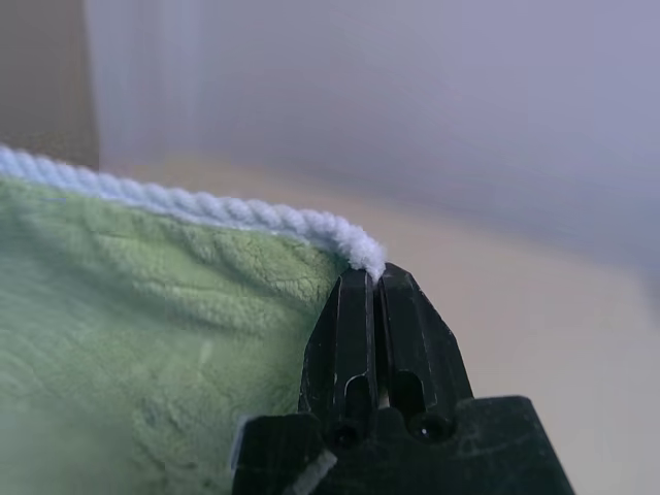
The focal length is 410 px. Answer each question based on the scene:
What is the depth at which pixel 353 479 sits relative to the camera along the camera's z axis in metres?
0.062

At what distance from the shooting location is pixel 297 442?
0.068m

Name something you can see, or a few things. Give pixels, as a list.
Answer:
- hem (207,211)

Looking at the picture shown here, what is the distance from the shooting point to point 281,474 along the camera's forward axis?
64mm

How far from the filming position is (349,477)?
0.203ft

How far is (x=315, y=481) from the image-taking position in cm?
6.3

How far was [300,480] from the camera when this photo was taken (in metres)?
0.063
